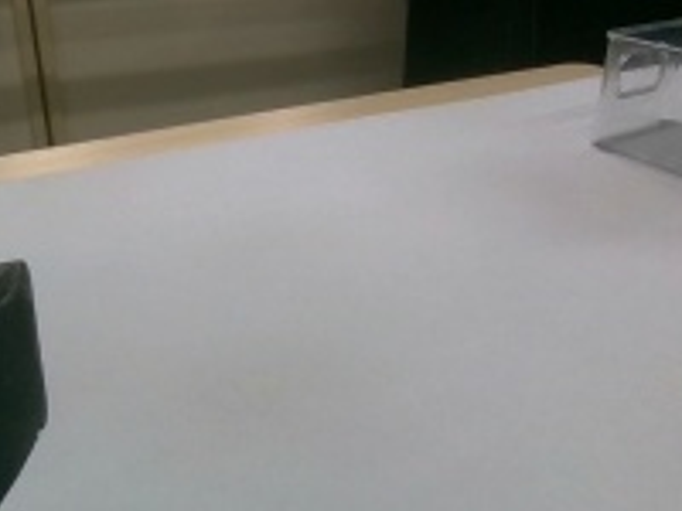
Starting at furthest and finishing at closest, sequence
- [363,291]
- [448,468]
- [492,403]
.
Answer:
[363,291]
[492,403]
[448,468]

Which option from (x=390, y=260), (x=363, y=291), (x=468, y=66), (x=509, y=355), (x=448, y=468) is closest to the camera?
(x=448, y=468)

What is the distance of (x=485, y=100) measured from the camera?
574mm

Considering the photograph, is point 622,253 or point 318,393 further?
point 622,253

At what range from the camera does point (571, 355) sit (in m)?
0.283

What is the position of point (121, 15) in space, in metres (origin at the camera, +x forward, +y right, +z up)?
(1.503, -0.456, 0.497)

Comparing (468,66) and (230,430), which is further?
(468,66)

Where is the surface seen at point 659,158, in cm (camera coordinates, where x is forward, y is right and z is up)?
(45.6, 19.4, 5.9)

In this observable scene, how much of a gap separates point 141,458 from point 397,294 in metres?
0.132

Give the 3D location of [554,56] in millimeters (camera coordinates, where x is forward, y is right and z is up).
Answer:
(1586, 452, 426)

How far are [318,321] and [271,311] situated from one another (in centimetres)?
2.1

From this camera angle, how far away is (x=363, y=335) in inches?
11.38

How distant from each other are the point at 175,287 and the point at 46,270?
61mm

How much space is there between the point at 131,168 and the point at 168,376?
0.654 ft

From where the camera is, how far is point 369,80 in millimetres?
1961

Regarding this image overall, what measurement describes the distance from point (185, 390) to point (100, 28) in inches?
55.38

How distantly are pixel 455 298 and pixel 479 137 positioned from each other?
0.696 feet

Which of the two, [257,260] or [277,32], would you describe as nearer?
[257,260]

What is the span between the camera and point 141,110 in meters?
1.616

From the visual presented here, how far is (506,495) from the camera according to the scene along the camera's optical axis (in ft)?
0.718

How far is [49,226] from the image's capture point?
359 millimetres

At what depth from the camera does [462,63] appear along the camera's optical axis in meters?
1.623

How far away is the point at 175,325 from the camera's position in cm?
29.0
